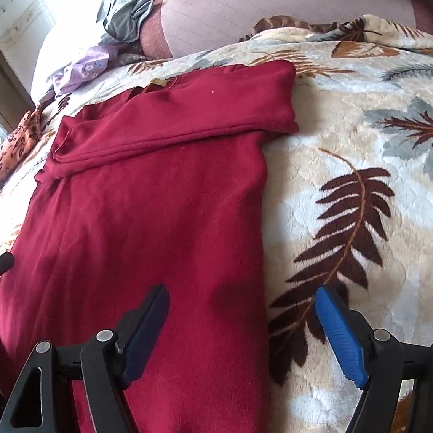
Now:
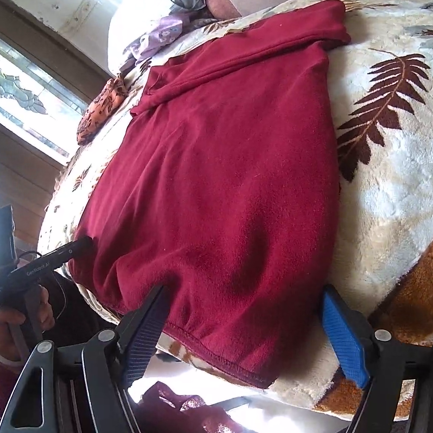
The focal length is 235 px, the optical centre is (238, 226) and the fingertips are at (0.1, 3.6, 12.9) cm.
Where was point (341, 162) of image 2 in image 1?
[271, 361]
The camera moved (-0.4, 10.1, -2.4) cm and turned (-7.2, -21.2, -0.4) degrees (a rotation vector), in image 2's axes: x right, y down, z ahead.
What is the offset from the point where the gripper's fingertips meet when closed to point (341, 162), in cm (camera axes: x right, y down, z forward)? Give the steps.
In image 1: (271, 361)
Lens distortion: too large to triangulate
Depth ≈ 13.3 cm
Right of the camera ≈ 6.4 cm
Down from the camera ≈ -4.0 cm
Offset = (right, down, depth) - fingertips = (6.4, -4.0, 13.3) - (0.1, 3.6, 12.9) = (6.3, -7.6, 0.4) cm
Between the fingers? no
